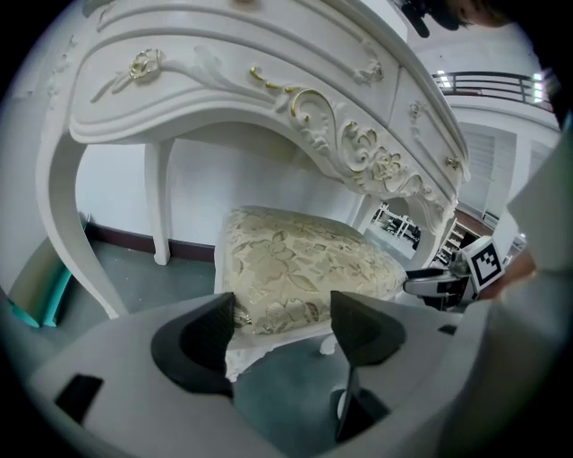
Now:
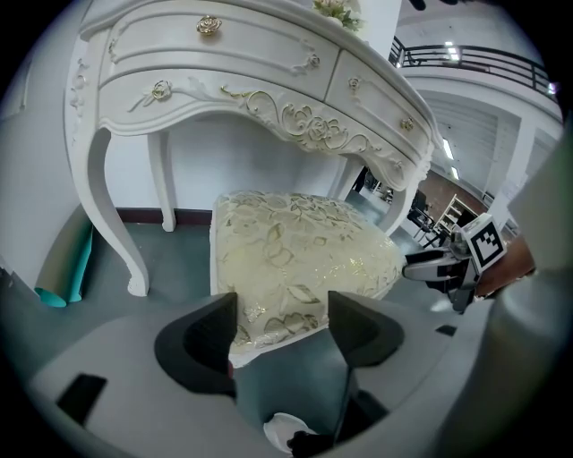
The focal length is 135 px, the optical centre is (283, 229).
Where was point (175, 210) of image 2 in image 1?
[170, 241]
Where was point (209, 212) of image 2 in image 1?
[210, 246]
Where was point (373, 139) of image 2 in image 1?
[425, 179]
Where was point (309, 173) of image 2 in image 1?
[323, 209]
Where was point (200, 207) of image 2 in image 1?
[199, 240]
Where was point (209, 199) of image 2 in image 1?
[209, 232]
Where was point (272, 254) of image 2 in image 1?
moved
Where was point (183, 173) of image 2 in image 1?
[183, 202]
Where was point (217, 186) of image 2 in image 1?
[220, 219]
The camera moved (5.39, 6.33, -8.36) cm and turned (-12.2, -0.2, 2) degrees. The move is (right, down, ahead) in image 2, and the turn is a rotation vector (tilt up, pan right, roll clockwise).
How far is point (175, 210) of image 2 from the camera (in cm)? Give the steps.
Match in image 1: (170, 241)
Lens distortion: too large to triangulate
Depth by eye ~ 60.3 cm
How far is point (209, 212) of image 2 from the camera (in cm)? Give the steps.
Match in image 1: (210, 246)
Lens distortion: small
Without the rotation = (210, 246) rotated by (12.2, 0.2, -2) degrees = (211, 220)
Disparity in y = 220 - 212 = 8 px, too small to triangulate
Depth by eye ~ 67.4 cm
